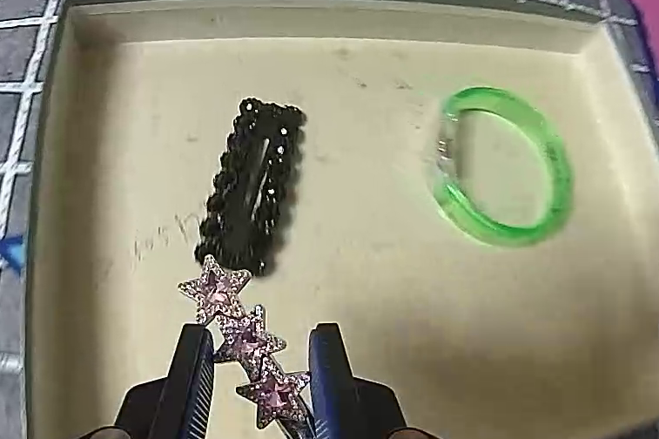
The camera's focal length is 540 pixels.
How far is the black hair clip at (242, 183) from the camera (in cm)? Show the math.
Real size ≈ 2.9 cm
Endpoints: (216, 176), (285, 195)
Apparent size = √((285 - 216)² + (195 - 176)²) = 72 px
Distance = focal length · real size / apparent size = 540 · 2.9 / 72 = 21.8 cm
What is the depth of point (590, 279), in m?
0.225
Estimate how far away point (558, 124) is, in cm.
25.9
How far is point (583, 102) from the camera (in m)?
0.269
